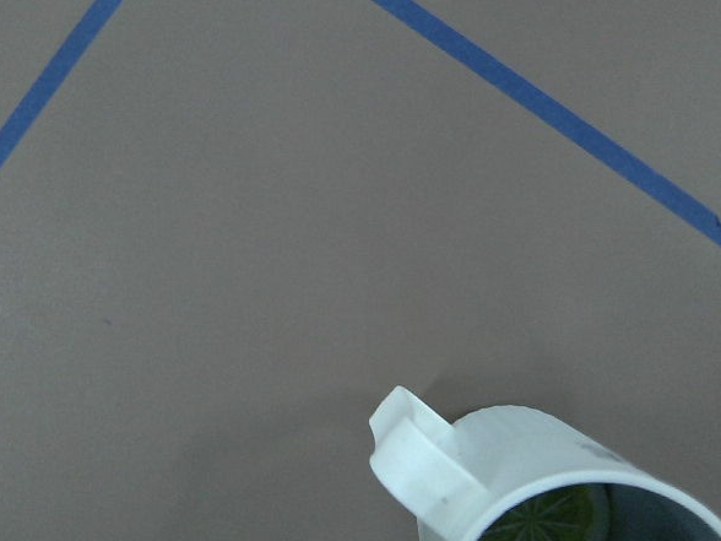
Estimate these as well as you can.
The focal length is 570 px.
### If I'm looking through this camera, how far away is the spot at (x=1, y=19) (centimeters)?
23.7

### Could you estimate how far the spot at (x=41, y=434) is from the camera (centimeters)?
23.0

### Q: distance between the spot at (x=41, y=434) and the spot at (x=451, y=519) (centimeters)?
17.1

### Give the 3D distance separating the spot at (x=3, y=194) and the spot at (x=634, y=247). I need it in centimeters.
26.0

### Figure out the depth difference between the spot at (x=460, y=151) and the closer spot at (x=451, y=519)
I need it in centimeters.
7.1

